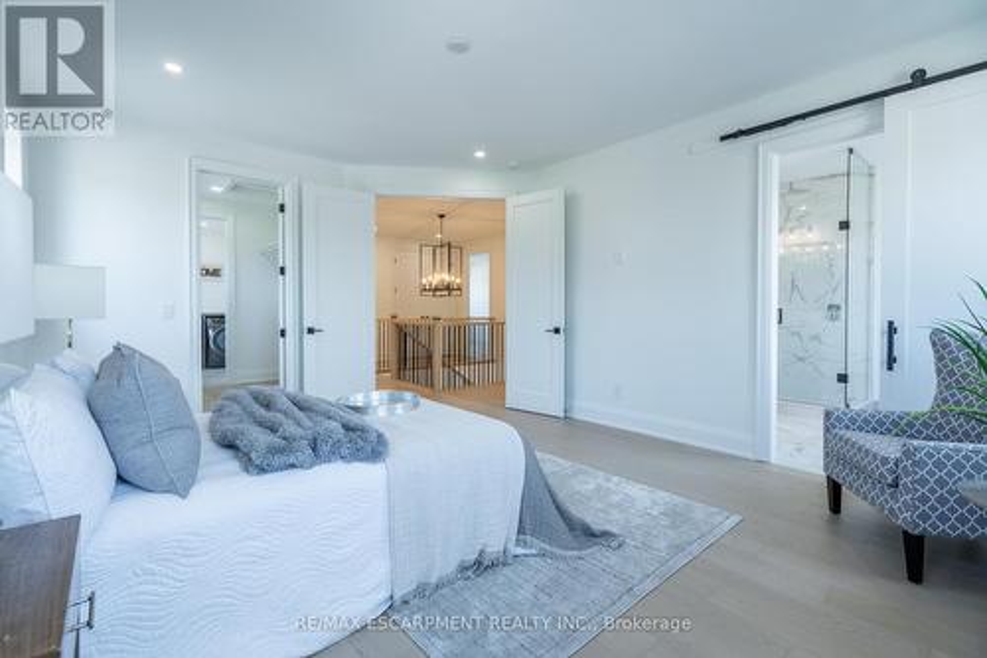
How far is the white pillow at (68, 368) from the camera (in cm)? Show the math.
Endpoints: (53, 356), (91, 384)
Real size ~ 17.1 cm
Size in the image = sqrt((91 - 53)**2 + (384 - 356)**2) = 47 px
Focal length ~ 480 px
Distance = focal length * real size / size in the image = 480 * 17.1 / 47 = 174.6 cm
